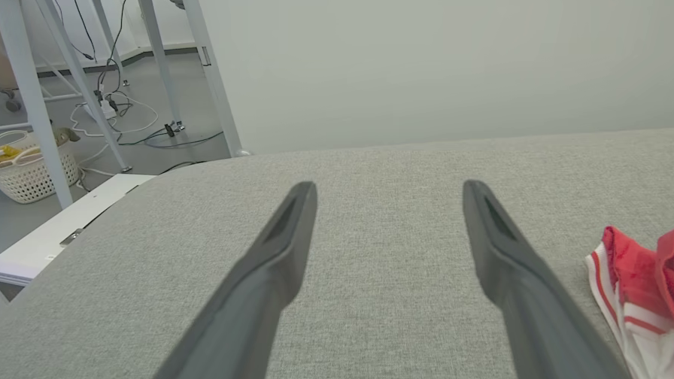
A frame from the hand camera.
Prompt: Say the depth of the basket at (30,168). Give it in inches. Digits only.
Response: 47.8

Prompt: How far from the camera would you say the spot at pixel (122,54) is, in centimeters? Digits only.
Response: 270.3

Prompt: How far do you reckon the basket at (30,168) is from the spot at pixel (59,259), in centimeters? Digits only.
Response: 106.7

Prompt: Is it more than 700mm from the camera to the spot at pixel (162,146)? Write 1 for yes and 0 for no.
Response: 1

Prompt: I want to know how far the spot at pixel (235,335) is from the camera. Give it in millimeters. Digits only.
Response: 67

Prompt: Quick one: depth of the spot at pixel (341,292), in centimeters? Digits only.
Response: 27.1

